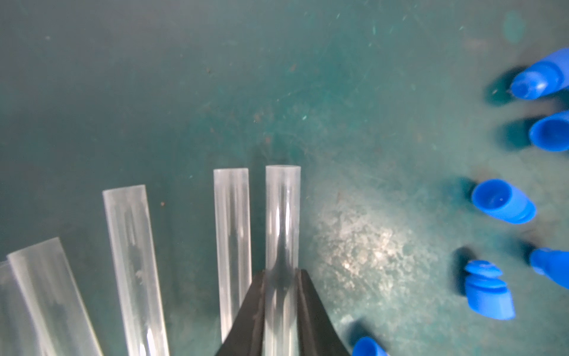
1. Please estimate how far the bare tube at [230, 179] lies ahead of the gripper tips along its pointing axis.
Estimated 1.9 cm.
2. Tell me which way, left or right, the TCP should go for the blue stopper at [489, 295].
Right, I think.
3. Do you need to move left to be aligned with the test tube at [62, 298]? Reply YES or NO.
YES.
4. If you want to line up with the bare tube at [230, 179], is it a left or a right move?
Left, I think.
